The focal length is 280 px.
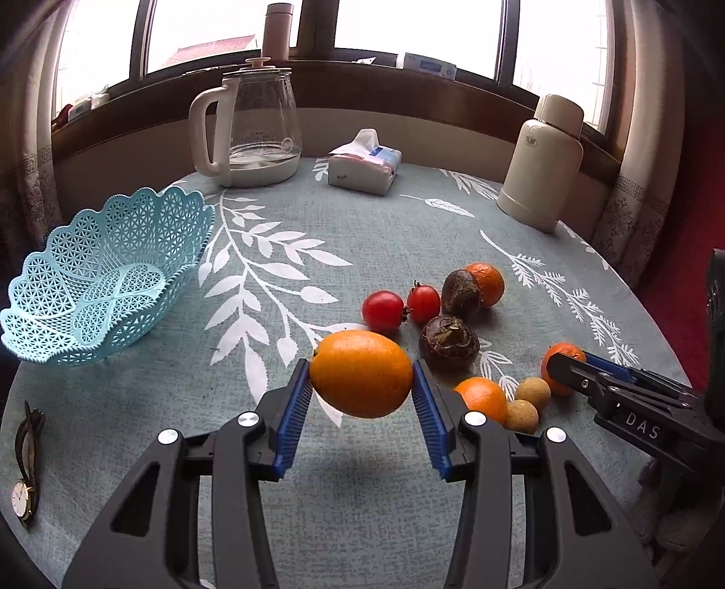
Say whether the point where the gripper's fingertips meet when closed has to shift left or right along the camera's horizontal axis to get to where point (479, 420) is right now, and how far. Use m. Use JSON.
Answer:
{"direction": "right", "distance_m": 0.036}

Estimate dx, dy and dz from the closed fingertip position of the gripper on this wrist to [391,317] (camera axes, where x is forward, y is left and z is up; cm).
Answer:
(5.6, -2.1, 2.1)

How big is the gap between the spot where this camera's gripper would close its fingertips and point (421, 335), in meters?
0.065

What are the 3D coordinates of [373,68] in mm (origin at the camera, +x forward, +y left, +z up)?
(454, -29, 495)

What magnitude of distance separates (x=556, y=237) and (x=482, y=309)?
1.030ft

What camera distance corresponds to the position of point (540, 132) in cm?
32.1

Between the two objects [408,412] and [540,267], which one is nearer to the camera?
[408,412]

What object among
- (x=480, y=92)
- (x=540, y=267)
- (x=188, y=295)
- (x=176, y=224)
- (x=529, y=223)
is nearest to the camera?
(x=188, y=295)

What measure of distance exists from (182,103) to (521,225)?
0.748 m

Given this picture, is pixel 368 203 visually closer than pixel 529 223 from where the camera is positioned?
Yes

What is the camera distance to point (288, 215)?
30.3 cm

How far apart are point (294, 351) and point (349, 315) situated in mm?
51

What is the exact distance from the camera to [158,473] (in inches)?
1.93

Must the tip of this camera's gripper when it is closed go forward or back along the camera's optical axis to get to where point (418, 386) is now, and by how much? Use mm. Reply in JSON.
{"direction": "back", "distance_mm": 27}

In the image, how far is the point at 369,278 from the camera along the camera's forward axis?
0.240 meters

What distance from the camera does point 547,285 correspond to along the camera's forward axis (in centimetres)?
27.0

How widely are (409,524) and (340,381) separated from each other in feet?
0.272

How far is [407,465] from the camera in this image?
12.5cm

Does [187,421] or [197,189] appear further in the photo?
[197,189]

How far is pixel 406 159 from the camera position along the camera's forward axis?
59.5cm

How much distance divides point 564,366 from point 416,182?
403 mm

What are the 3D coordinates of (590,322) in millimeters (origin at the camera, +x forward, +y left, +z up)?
(233, -258, -29)

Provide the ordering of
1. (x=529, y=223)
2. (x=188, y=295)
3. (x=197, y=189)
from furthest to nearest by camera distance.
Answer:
1. (x=529, y=223)
2. (x=197, y=189)
3. (x=188, y=295)

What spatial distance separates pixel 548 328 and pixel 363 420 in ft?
0.633

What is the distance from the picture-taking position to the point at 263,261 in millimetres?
242

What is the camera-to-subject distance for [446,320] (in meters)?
0.183

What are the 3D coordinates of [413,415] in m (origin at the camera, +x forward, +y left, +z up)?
(0.151, -0.031, -0.069)
